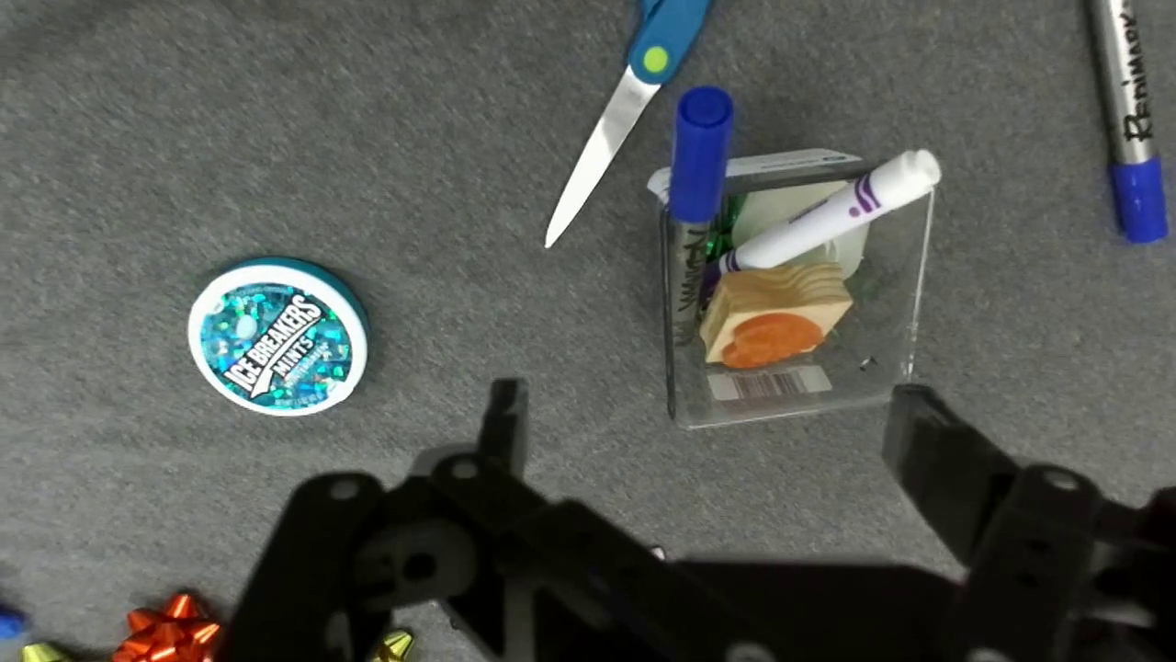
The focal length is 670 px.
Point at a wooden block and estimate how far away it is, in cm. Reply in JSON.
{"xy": [777, 306], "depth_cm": 26.7}
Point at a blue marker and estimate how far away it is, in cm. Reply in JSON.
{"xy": [704, 122], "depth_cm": 18.1}
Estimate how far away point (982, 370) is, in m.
0.390
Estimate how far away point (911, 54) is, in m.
0.303
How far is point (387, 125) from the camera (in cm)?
29.2
